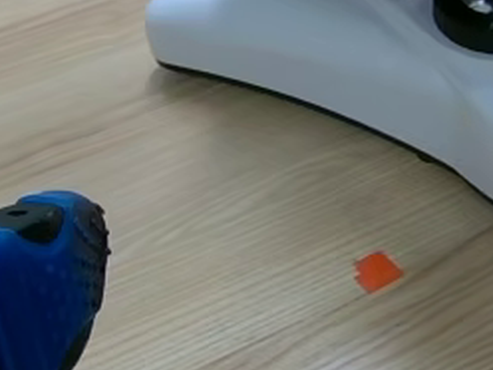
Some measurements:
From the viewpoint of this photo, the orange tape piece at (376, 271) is 36.2 cm away.
